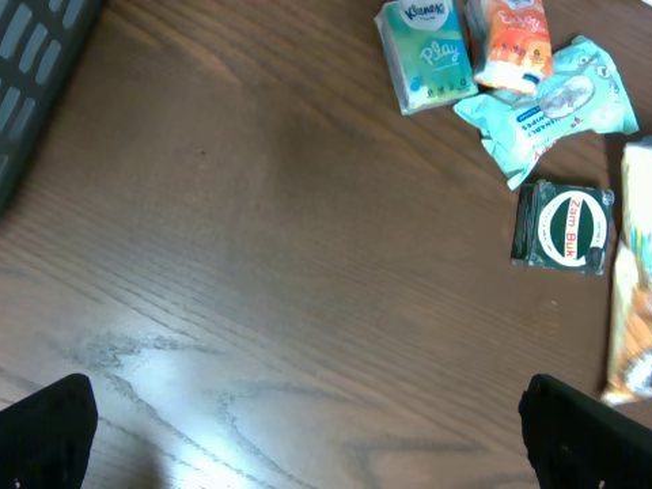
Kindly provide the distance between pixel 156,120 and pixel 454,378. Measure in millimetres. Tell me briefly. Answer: Pixel 156,120 and pixel 454,378 are 292 millimetres apart.
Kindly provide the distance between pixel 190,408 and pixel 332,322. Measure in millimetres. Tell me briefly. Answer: Pixel 190,408 and pixel 332,322 are 119 millimetres apart.
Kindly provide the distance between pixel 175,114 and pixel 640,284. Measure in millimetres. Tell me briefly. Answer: Pixel 175,114 and pixel 640,284 are 377 millimetres apart.
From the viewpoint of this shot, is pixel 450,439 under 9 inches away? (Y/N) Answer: N.
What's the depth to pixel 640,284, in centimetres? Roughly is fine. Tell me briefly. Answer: The z-distance from the camera to pixel 640,284 is 36 centimetres.
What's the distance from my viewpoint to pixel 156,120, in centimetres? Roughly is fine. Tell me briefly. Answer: The estimated depth of pixel 156,120 from the camera is 30 centimetres.
